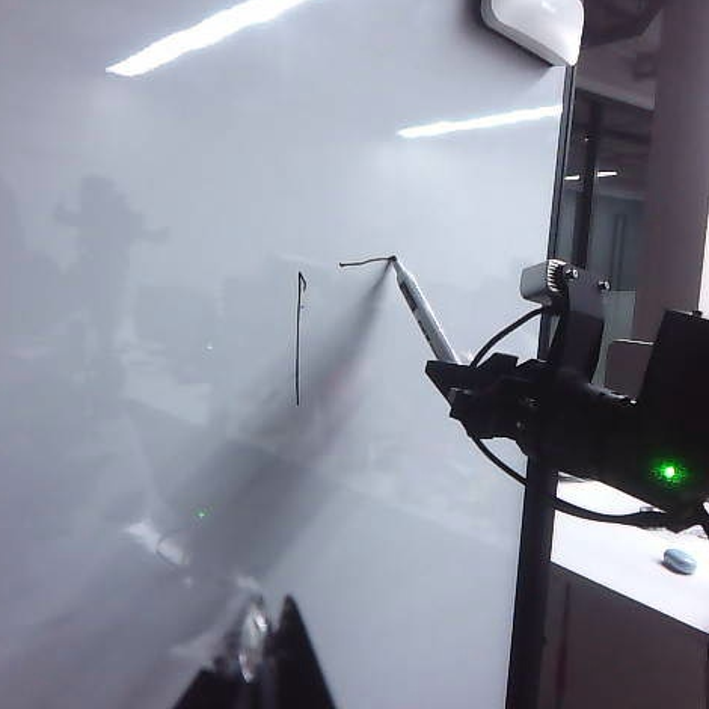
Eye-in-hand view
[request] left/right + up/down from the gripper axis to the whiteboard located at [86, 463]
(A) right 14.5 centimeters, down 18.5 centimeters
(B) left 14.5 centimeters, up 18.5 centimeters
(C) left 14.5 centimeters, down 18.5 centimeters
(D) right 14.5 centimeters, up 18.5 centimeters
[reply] C
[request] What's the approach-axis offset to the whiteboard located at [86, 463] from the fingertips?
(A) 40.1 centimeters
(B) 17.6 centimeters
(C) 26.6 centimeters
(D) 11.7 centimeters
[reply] C
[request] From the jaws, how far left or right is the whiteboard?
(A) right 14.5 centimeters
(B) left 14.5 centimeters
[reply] B
